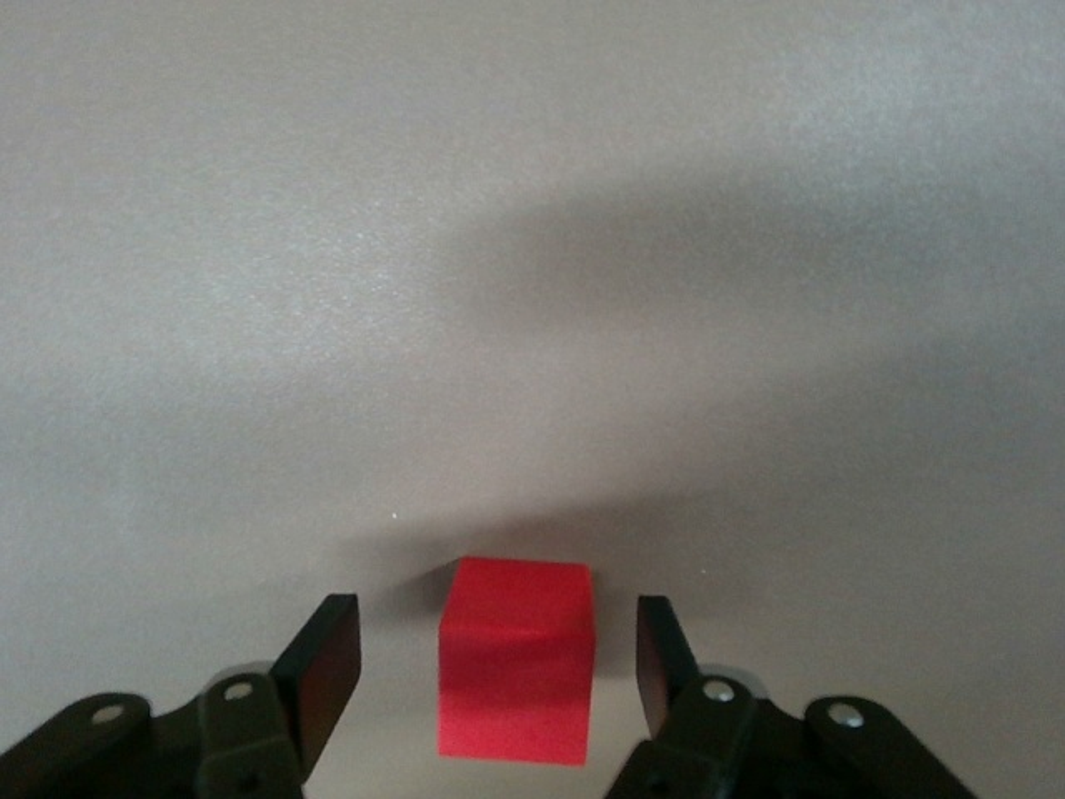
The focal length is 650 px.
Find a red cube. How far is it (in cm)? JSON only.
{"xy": [520, 616], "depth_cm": 14.5}
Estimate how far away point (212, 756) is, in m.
0.088
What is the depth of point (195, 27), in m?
0.145
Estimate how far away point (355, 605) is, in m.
0.156
